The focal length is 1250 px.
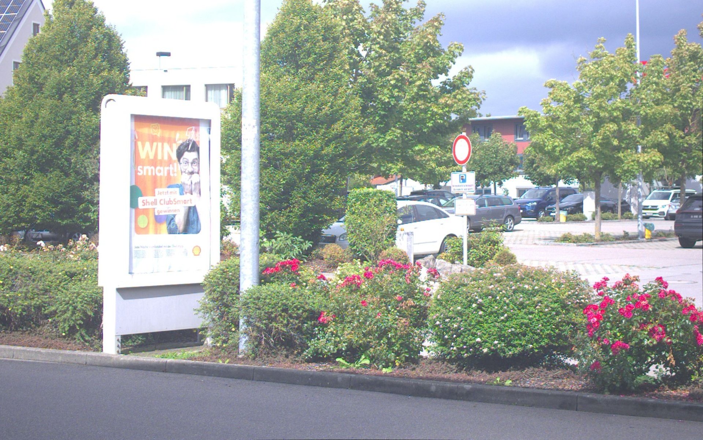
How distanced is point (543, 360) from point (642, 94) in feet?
103

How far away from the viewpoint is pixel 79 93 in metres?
32.4

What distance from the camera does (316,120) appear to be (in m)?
26.4

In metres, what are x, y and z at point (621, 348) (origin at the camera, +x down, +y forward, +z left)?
(0.97, 9.22, -2.00)

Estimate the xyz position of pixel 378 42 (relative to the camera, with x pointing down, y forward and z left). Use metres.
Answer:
(-4.25, 31.06, -0.73)

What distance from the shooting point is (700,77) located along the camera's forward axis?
4190 centimetres

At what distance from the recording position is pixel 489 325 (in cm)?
1025

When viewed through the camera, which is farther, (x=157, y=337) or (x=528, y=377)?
(x=157, y=337)

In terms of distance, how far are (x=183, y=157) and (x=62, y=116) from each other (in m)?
19.4

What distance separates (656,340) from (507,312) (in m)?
1.37

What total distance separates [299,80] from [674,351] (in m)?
18.1

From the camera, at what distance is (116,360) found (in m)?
11.8

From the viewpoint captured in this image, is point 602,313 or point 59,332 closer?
point 602,313

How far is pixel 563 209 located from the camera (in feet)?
210

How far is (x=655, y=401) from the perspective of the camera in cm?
930

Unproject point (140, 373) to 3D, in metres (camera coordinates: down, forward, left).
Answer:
(1.44, 11.60, 1.93)

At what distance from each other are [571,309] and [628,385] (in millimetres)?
1112

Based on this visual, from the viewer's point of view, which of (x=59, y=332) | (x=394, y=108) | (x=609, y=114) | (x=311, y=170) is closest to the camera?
(x=59, y=332)

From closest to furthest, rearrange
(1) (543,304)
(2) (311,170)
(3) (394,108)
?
(1) (543,304)
(2) (311,170)
(3) (394,108)

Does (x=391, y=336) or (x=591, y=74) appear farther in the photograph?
(x=591, y=74)

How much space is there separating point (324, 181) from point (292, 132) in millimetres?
1230

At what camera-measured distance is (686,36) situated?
4193cm

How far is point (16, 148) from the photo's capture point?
32881 millimetres
